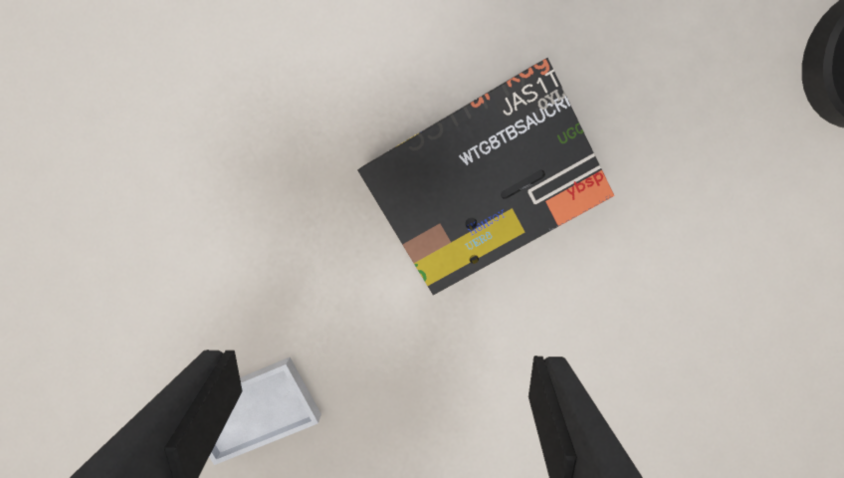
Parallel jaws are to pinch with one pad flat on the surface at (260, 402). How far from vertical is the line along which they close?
0°.

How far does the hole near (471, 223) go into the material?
1 cm.

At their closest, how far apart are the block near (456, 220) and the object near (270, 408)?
12 cm.

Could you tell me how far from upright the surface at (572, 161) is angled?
90°.

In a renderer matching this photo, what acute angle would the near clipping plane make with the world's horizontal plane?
13°.

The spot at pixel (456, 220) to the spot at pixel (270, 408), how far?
21 cm.

